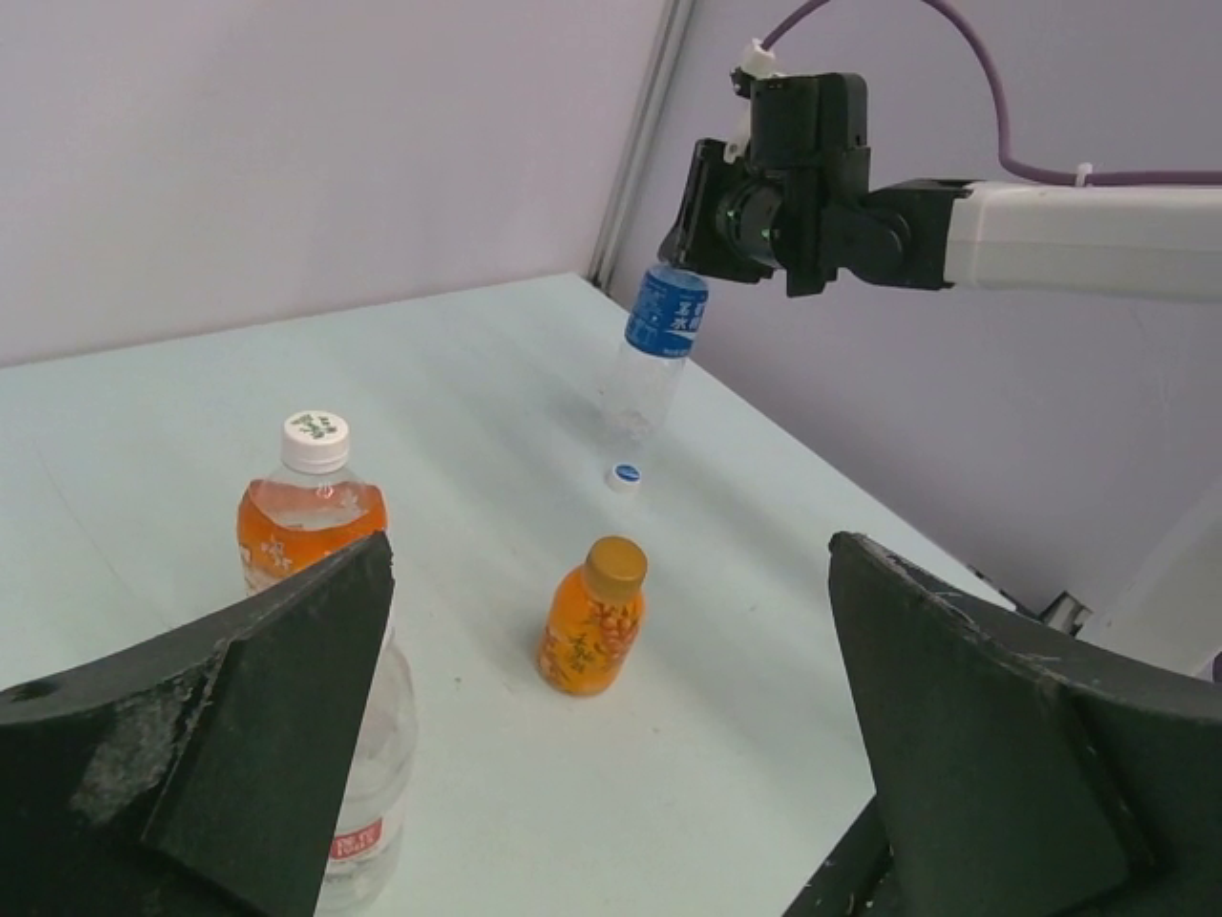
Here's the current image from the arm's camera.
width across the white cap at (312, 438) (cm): 3
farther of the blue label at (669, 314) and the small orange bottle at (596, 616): blue label
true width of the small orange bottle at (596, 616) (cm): 6
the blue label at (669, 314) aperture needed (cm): 6
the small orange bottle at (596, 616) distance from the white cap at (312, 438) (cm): 22
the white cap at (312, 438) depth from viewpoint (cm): 34
